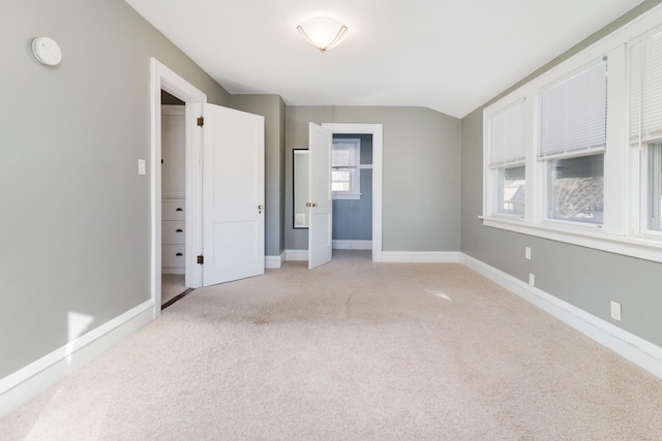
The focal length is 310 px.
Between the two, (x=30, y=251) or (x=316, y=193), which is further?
(x=316, y=193)

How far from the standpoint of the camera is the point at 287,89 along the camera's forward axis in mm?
4152

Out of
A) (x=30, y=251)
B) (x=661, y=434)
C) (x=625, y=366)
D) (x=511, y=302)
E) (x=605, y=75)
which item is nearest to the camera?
(x=661, y=434)

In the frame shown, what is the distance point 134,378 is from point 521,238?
345 cm

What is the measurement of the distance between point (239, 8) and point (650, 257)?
3162 millimetres

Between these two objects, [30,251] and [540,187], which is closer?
[30,251]

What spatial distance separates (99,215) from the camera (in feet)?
6.61

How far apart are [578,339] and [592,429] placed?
3.66 ft

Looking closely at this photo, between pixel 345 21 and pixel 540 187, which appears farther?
pixel 540 187

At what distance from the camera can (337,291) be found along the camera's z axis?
3.38 m

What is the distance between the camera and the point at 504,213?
151 inches

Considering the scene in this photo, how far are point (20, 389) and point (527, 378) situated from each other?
2.55 m

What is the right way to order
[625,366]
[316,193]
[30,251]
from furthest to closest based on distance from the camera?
[316,193], [625,366], [30,251]

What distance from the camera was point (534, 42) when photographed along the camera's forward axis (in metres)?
2.58

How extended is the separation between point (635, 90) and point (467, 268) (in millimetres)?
2901

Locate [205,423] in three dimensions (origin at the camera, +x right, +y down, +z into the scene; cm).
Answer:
(-55, 89, 137)

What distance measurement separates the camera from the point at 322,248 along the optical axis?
4762 millimetres

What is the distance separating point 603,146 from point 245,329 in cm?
293

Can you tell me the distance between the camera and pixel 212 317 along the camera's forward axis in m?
2.61

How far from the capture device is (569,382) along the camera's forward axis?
5.52ft

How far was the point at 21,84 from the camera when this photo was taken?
4.97 feet

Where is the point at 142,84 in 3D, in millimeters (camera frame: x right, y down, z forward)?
(-1456, -1053, 2426)

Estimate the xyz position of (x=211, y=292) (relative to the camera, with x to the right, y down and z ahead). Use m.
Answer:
(-1.26, 0.76, 3.31)
